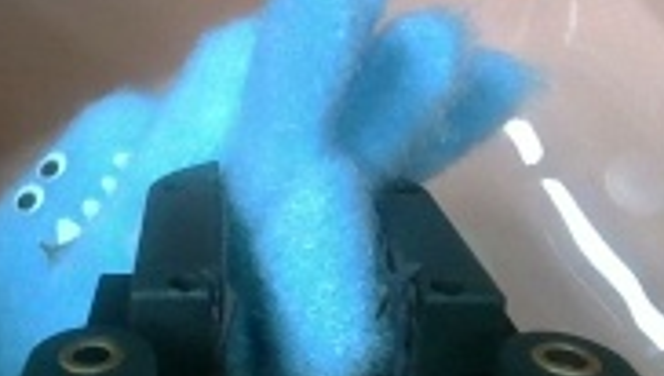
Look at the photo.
Checking: how far is the spot at pixel (545, 166) from my camera right now?

20.0 cm.

With the spot at pixel (151, 370) as zero, what's the depth of the spot at pixel (552, 140)?

13.8 cm.

What's nearer the camera in this picture, the spot at pixel (479, 344) or the spot at pixel (545, 63)?

The spot at pixel (479, 344).

From the camera's point of view, is the spot at pixel (647, 337) more than 7.4 cm away?

Yes.

what depth is the spot at pixel (198, 355) at

7.2 cm.

I want to know how far the spot at pixel (552, 140) is from the spot at pixel (545, 63).

2.2 cm.

